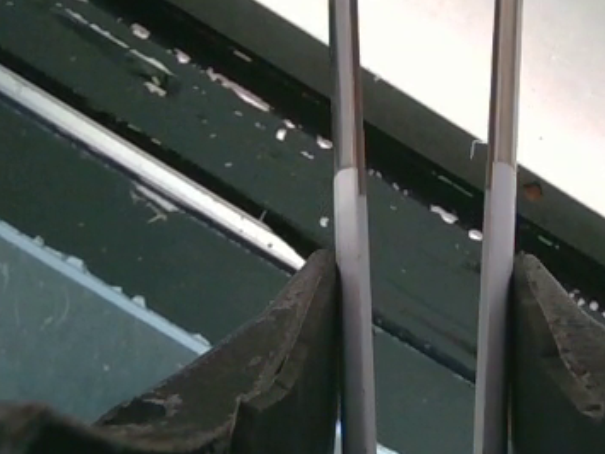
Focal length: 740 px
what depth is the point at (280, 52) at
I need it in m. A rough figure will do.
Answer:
That's 0.27 meters.
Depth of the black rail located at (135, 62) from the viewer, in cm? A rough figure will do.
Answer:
30 centimeters, roughly.
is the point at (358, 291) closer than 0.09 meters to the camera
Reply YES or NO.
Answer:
NO.
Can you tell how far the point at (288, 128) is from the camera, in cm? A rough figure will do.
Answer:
The depth is 28 centimeters.
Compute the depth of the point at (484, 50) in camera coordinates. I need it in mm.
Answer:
242 millimeters, roughly.
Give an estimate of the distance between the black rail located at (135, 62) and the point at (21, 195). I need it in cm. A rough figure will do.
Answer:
Around 9 centimeters.
